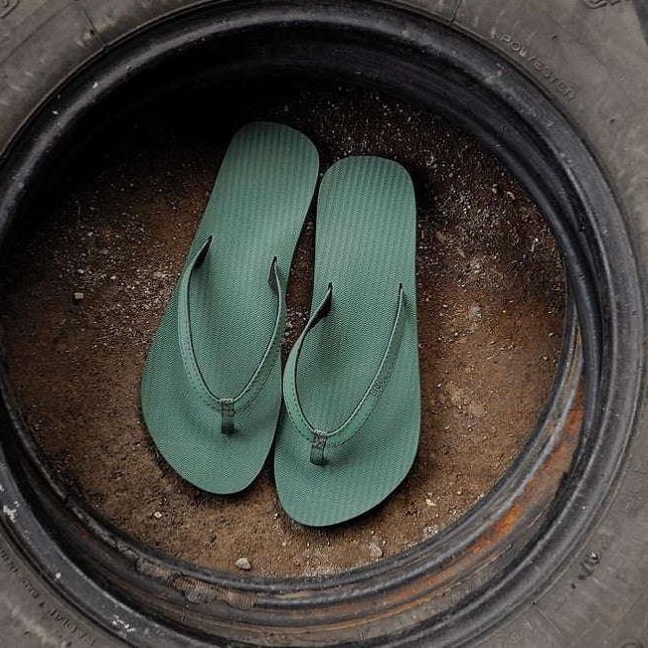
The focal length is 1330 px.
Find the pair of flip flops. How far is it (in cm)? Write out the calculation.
Position in the image: (332, 355)
Edge pixels: (290, 516), (305, 137)
Apparent span = √((305 − 290)² + (516 − 137)²) = 379 px
Actual span ≈ 26.8 cm
Distance = focal length × actual span / apparent span = 1330 × 26.8 / 379 = 94.0 cm
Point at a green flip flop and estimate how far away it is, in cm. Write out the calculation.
Position in the image: (231, 314)
Edge pixels: (195, 484), (272, 123)
Apparent span = √((272 − 195)² + (484 − 123)²) = 369 px
Actual span ≈ 26.1 cm
Distance = focal length × actual span / apparent span = 1330 × 26.1 / 369 = 94.1 cm
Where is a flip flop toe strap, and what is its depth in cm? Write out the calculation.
Position in the image: (194, 364)
Edge pixels: (212, 237), (232, 433)
Apparent span = √((232 − 212)² + (433 − 237)²) = 197 px
Actual span ≈ 13.5 cm
Distance = focal length × actual span / apparent span = 1330 × 13.5 / 197 = 91.1 cm
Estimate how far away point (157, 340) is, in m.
0.942
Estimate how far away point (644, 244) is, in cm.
78.6
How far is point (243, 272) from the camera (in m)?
0.943
